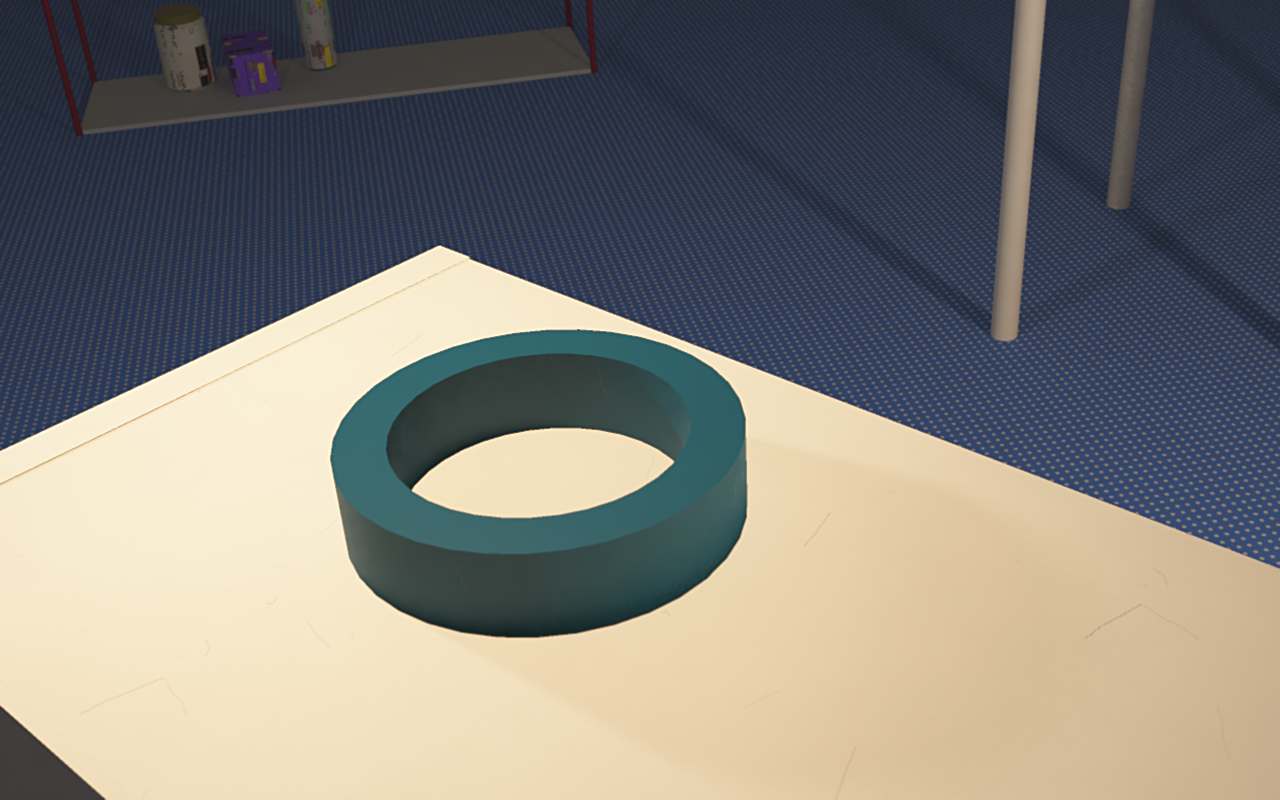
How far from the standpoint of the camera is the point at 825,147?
2.10 meters

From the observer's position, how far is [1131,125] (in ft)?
5.95

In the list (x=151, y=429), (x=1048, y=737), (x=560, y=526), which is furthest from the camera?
(x=151, y=429)

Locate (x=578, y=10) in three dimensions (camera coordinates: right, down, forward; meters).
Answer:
(-0.111, -0.705, 2.719)

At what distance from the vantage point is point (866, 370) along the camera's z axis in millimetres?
1569

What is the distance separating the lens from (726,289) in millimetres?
1744

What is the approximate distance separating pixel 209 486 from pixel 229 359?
7.0 centimetres

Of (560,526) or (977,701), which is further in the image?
(560,526)

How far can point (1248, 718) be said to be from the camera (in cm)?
30.9

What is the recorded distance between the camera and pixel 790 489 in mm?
388

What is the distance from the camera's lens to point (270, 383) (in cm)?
45.1

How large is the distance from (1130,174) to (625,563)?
1.66 m

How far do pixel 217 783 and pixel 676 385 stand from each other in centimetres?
15.0

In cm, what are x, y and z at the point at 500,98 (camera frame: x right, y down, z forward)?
(-21.7, -47.0, 234.3)

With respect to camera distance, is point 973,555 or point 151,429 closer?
point 973,555

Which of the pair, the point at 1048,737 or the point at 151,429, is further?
the point at 151,429

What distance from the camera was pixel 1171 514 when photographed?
1326mm

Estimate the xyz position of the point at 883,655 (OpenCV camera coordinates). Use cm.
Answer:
(5.4, 5.6, 33.2)

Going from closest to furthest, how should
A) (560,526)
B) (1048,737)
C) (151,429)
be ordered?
(1048,737), (560,526), (151,429)

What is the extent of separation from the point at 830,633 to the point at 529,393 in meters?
0.12

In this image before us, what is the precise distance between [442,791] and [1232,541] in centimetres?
112.8

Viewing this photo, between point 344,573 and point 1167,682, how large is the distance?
0.629ft

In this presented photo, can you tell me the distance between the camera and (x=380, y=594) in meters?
0.36
